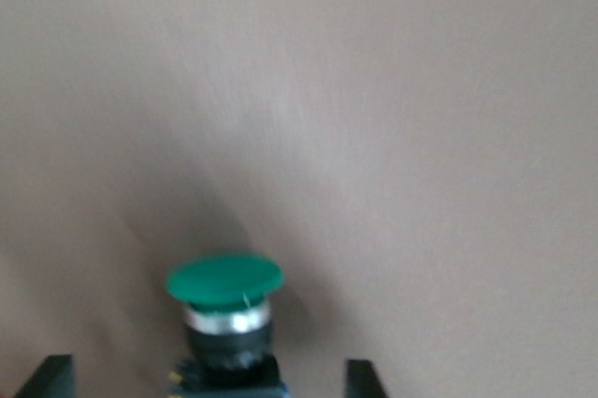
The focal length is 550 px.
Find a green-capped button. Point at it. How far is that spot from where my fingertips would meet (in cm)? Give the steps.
Where the fingertips would meet: at (213, 380), depth: about 16.4 cm
Green-capped button: at (228, 283), depth: about 18.5 cm
Forward = object depth - fingertip depth = 18.5 - 16.4 = 2.1 cm
Right of the fingertips: about 0.4 cm
Down from the fingertips: about -2.5 cm
Total distance = sqrt(forward^2 + right^2 + down^2) = sqrt(2.1^2 + 0.4^2 + (-2.5)^2) = 3.3 cm
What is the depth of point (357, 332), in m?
0.208
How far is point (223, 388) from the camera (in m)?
0.187
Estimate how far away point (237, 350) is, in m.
0.182
